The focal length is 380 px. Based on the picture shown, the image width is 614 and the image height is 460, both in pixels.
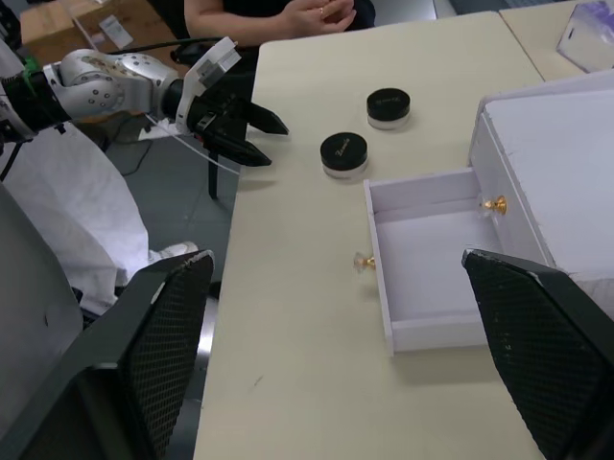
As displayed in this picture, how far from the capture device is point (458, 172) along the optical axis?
13.26 inches

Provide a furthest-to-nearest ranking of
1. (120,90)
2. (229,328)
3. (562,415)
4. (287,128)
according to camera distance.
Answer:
(287,128) → (120,90) → (229,328) → (562,415)

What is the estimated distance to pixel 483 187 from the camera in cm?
30.8

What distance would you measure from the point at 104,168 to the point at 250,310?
0.75 meters

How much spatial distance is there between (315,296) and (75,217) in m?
0.76

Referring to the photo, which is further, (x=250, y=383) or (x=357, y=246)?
(x=357, y=246)

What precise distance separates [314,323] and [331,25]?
646mm

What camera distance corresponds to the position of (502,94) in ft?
0.96

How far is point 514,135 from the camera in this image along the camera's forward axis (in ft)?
0.88

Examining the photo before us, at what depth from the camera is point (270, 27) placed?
2.635 feet

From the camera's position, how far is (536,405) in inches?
2.92

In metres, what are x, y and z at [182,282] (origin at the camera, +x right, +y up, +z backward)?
(-0.026, -0.012, -0.079)

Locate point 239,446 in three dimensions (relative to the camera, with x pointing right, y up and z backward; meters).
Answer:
(-0.050, -0.165, -0.279)

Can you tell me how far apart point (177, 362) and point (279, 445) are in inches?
9.43

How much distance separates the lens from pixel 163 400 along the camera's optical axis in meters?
0.07

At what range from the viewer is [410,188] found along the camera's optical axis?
1.154ft

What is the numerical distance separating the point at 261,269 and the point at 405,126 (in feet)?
0.83

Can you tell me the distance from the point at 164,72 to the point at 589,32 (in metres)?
0.52

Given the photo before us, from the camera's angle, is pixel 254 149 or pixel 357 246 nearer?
pixel 357 246

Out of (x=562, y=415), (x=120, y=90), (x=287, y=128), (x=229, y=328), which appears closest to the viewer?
(x=562, y=415)

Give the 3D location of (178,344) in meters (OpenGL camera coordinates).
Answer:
(-0.026, -0.025, -0.078)

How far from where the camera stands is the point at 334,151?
417mm

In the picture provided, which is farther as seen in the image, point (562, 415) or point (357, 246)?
point (357, 246)
